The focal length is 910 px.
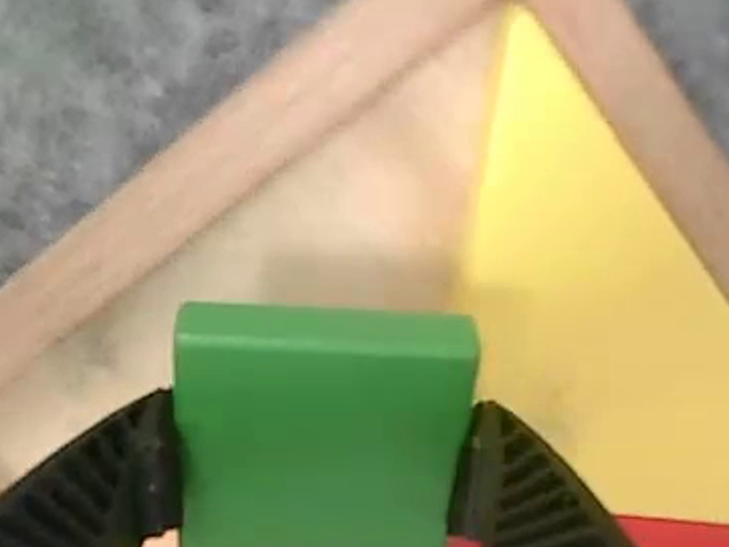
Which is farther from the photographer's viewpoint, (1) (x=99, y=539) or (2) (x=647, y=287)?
(2) (x=647, y=287)

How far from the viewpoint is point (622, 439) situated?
146 mm

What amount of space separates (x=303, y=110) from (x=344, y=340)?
0.111ft

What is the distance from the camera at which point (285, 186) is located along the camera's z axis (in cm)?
13.2

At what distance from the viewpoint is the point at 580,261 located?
0.137m

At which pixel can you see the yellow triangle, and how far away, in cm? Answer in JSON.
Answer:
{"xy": [616, 321], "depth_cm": 14.0}

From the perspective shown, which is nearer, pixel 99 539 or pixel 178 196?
pixel 99 539

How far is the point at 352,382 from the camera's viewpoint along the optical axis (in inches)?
4.53

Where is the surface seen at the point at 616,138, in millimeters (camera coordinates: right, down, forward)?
(34, -19, 133)

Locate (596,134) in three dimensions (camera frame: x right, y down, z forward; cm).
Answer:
(3.2, -1.9, 13.2)

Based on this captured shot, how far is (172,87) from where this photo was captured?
0.127 metres

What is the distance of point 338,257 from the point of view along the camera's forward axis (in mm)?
137

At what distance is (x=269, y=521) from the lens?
12.4 centimetres

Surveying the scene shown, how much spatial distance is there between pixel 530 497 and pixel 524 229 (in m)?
0.042

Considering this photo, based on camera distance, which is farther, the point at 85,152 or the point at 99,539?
the point at 85,152

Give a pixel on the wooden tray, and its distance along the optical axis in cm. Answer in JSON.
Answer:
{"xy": [215, 172], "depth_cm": 12.7}

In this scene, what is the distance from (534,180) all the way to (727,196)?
0.028 meters

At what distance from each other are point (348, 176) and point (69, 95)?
4.1 cm

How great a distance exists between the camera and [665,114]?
132mm
